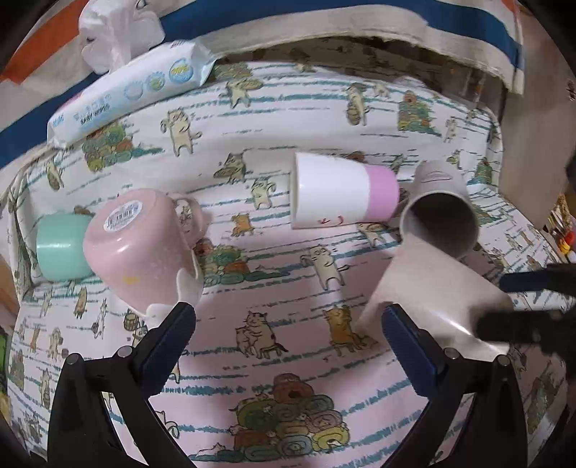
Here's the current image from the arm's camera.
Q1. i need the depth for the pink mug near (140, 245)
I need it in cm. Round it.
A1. Roughly 12 cm

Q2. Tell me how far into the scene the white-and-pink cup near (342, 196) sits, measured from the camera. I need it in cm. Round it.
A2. Roughly 20 cm

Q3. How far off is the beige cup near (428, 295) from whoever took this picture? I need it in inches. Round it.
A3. Roughly 4 in

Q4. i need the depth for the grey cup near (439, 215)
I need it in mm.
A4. Roughly 241 mm

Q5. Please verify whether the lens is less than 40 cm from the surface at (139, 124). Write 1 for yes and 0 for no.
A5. 1

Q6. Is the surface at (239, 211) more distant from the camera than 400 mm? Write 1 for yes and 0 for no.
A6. 0

